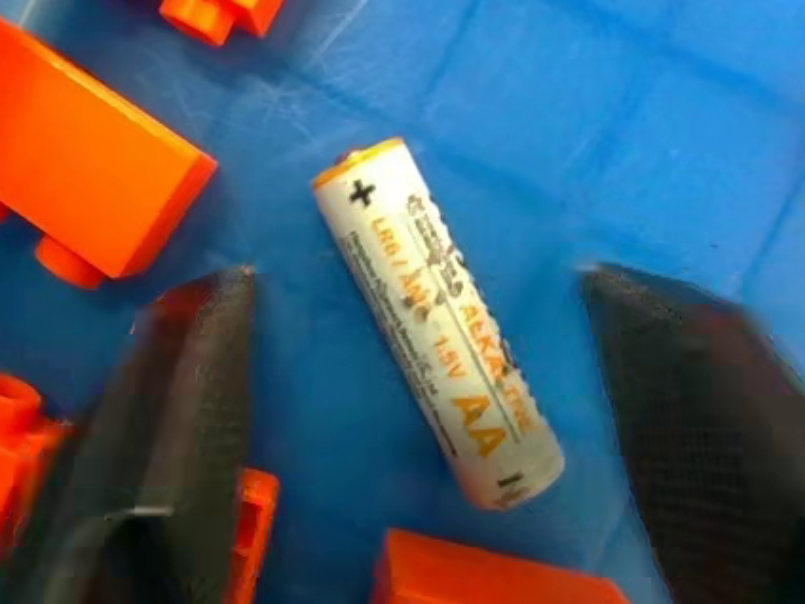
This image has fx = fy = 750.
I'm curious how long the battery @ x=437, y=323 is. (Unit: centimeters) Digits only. 5.3
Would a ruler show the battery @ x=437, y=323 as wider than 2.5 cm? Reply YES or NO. NO
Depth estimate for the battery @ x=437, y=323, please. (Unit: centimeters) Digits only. 10.1
